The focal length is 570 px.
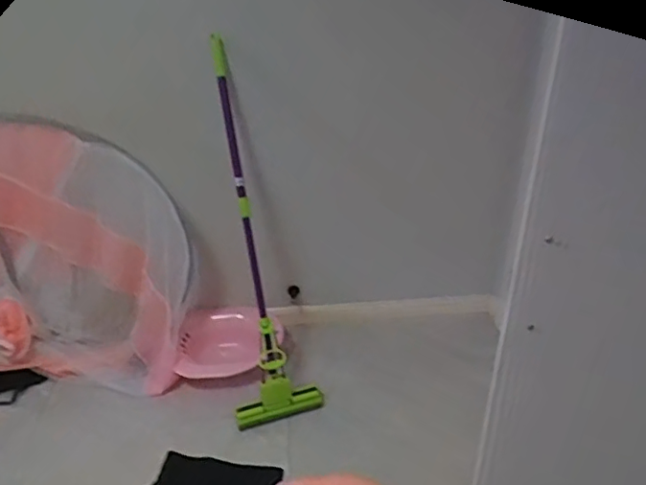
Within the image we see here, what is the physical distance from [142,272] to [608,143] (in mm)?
1603

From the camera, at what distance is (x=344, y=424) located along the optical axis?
1821mm

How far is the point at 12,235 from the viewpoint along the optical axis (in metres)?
1.89

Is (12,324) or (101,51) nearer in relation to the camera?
(101,51)

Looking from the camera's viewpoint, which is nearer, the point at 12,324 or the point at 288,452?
the point at 288,452

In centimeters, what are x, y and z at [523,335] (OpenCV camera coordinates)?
(25.6, 11.9, 73.1)

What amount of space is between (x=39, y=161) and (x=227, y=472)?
1.34m

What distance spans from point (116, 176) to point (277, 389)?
2.733 ft

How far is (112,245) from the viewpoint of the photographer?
185.2 centimetres

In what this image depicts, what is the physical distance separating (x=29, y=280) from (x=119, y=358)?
0.40m

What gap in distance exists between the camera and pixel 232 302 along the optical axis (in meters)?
2.01

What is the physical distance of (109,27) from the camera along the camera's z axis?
5.394 feet

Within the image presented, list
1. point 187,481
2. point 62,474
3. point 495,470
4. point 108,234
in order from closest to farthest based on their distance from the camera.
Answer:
point 187,481
point 495,470
point 62,474
point 108,234

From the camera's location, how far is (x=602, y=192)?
2.210 ft

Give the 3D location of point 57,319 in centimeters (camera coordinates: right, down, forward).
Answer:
(-91.1, 26.4, 196.7)

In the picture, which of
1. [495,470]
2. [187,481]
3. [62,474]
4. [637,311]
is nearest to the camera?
[637,311]

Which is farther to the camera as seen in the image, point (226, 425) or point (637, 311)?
point (226, 425)

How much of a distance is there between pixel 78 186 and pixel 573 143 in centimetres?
162.0

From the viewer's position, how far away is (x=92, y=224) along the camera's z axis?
184.5 centimetres

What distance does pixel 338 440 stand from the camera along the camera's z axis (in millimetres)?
1797

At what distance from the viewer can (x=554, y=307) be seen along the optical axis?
0.71 metres

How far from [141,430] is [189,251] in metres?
0.57

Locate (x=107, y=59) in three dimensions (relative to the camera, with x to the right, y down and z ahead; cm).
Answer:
(-63.1, -53.5, 168.3)
